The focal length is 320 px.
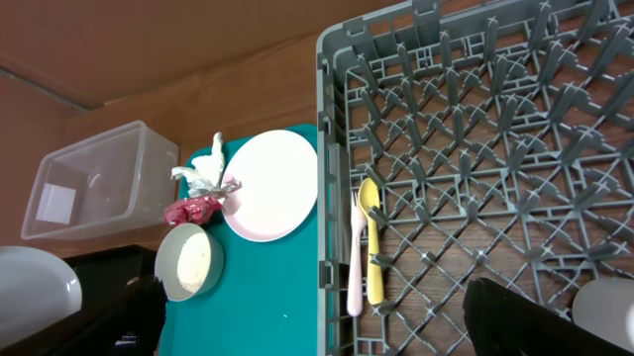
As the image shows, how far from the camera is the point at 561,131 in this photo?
376mm

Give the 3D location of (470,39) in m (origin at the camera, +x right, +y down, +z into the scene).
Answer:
(0.221, -0.195, 0.453)

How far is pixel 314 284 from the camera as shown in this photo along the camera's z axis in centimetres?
45.1

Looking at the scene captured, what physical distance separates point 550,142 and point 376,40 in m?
0.266

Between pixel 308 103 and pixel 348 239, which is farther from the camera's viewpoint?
pixel 308 103

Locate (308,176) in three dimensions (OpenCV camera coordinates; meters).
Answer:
(-0.009, 0.000, 0.506)

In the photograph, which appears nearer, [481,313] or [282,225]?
[481,313]

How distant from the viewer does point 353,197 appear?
0.438 m

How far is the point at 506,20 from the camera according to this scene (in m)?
0.427

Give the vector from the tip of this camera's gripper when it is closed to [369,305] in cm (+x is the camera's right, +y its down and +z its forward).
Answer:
(6.9, 12.8, 30.9)

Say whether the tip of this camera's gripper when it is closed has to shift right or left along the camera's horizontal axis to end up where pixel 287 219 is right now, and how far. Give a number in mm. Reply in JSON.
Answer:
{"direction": "left", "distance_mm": 41}

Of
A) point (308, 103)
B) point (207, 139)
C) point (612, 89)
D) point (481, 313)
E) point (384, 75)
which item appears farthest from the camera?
point (207, 139)

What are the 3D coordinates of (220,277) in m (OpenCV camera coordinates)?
(-0.153, 0.165, 0.521)

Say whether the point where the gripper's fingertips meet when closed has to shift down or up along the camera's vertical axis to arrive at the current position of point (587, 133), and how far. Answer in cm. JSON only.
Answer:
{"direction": "up", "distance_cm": 7.9}

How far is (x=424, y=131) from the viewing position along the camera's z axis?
451 mm

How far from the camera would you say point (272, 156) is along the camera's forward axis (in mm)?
547

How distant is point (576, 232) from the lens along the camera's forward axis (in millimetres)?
340

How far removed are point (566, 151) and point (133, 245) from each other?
2.211 feet

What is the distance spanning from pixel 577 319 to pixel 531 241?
8.3cm

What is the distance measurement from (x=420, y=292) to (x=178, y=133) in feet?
1.859

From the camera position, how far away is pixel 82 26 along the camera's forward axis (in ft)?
2.053

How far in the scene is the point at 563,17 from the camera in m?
0.414

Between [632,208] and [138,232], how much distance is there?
0.750m

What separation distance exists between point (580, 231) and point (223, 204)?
1.572 ft

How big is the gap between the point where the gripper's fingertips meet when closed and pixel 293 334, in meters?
0.393

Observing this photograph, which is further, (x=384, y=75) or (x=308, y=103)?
(x=308, y=103)

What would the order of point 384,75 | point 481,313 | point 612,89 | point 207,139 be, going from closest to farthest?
point 481,313
point 612,89
point 384,75
point 207,139
